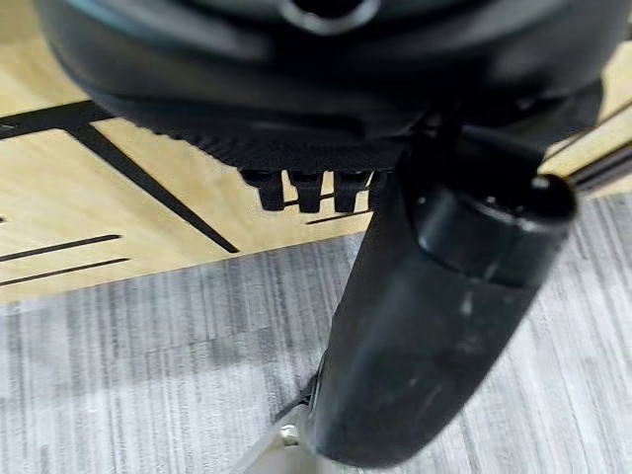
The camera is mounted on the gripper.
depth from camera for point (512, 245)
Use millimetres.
45 millimetres.

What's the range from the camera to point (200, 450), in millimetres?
538 millimetres.

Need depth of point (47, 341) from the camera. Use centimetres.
56.1 centimetres.

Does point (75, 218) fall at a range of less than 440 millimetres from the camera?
Yes.

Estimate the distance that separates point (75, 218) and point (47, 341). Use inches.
19.2 inches.

